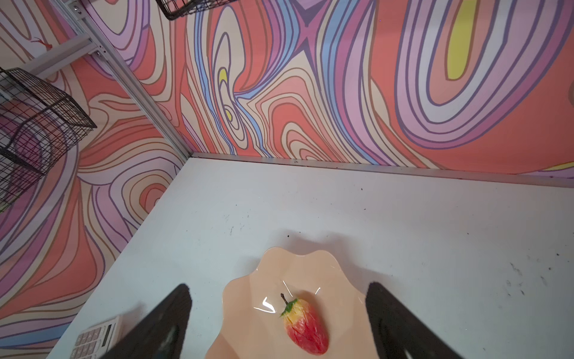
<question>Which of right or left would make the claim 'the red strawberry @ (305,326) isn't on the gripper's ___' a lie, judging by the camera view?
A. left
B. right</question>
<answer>B</answer>
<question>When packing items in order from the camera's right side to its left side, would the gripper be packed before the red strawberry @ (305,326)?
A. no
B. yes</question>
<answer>A</answer>
